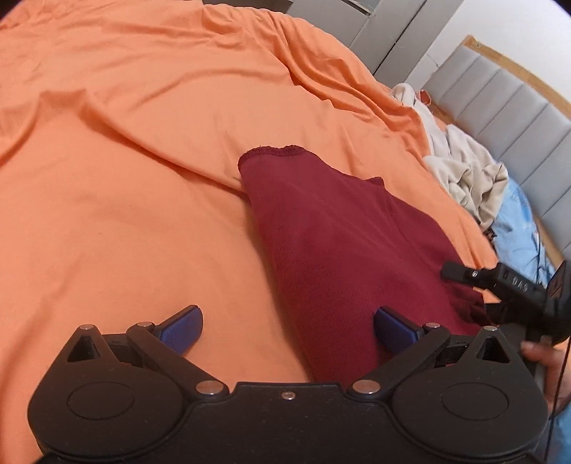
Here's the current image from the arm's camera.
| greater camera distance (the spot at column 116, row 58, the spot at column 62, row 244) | the spot at column 116, row 58 |
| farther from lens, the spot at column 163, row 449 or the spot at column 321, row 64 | the spot at column 321, row 64 |
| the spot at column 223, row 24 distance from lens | 0.495 metres |
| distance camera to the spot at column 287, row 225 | 0.193 metres |
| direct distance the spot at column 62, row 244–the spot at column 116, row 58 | 0.389 metres |
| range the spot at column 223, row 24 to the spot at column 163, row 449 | 0.779 metres |
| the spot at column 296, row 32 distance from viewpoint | 0.560 metres |
